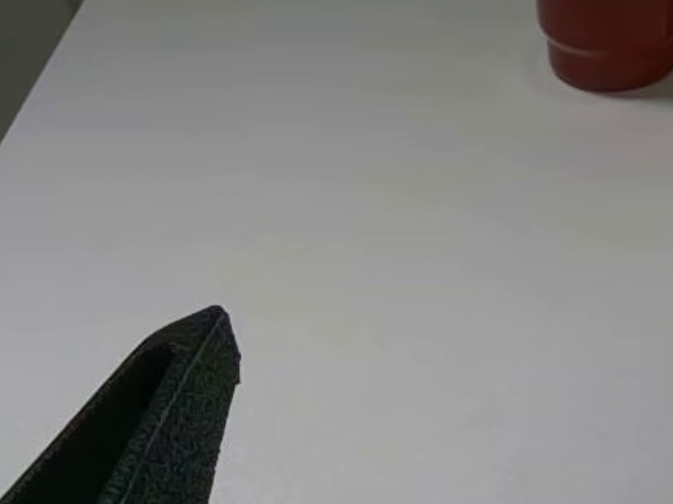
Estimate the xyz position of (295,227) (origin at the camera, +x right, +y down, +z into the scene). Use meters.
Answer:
(-0.016, -0.010, 0.467)

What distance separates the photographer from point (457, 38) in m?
0.564

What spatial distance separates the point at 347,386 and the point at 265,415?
32 millimetres

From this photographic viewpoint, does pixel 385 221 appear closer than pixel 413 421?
No

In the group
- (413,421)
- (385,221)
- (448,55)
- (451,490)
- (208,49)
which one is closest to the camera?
(451,490)

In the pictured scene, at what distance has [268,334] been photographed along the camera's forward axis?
423 millimetres

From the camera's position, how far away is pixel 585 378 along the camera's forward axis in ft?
1.190

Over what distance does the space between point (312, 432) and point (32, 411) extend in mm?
116

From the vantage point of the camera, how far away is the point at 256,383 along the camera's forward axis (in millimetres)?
402

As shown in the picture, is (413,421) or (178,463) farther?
(413,421)

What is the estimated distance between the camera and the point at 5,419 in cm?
41.9

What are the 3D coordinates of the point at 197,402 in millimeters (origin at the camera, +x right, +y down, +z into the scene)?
(-14, 16, 114)

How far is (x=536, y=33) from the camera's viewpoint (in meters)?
0.557

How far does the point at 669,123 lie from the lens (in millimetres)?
465

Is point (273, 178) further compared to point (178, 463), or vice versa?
point (273, 178)

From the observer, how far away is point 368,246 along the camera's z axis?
44.7cm

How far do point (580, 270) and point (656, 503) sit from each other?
4.56 inches

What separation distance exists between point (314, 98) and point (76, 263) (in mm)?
145

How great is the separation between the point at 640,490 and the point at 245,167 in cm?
26.3

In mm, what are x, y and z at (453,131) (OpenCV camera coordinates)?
(57, -57, 494)

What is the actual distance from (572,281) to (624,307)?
0.026 m

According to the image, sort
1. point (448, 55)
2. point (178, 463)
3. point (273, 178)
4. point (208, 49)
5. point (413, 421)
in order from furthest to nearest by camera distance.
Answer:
point (208, 49), point (448, 55), point (273, 178), point (413, 421), point (178, 463)

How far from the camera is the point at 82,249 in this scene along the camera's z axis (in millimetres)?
491
